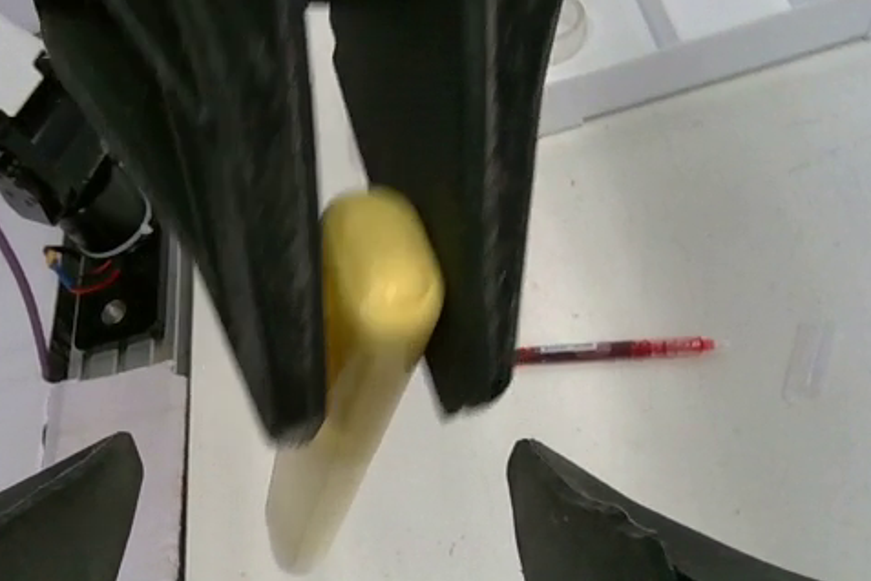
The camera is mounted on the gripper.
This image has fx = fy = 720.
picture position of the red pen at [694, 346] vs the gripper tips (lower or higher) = Higher
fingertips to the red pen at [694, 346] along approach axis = 16.6 centimeters
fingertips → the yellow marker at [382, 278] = 6.8 centimeters
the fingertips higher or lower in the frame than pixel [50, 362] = Lower
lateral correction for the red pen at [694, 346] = Right
